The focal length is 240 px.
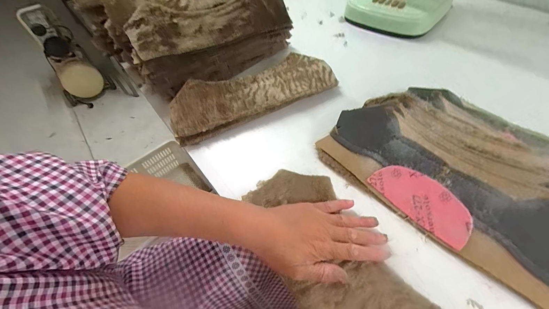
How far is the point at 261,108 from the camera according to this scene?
1.563ft

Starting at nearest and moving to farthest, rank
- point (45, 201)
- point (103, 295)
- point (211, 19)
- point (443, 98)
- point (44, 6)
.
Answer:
point (45, 201)
point (103, 295)
point (443, 98)
point (211, 19)
point (44, 6)

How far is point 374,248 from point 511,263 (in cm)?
15.3

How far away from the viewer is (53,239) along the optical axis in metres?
0.22

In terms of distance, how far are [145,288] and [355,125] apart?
41.3 cm

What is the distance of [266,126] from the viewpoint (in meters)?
0.48

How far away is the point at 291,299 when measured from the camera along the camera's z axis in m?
0.44

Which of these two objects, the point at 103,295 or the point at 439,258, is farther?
the point at 439,258

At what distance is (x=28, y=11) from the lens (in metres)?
1.31

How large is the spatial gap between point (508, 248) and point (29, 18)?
83.93 inches

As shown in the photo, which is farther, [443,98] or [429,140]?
[443,98]

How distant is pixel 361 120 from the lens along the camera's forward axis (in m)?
0.41

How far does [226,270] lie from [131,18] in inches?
19.58

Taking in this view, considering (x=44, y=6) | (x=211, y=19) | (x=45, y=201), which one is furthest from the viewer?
(x=44, y=6)

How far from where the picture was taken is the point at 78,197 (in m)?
0.24

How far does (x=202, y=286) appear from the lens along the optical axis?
34.5 centimetres

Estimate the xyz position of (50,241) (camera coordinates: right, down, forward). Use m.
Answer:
(-0.204, 0.079, 0.220)

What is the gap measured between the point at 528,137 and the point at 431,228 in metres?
0.26

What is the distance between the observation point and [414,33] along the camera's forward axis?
0.66 metres

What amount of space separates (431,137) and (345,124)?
0.13 metres

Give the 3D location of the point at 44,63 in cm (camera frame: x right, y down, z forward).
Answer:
(-142.5, -56.1, 150.0)

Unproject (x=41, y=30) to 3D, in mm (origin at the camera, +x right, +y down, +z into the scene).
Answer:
(-1320, -700, 1371)

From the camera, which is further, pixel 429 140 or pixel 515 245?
pixel 429 140
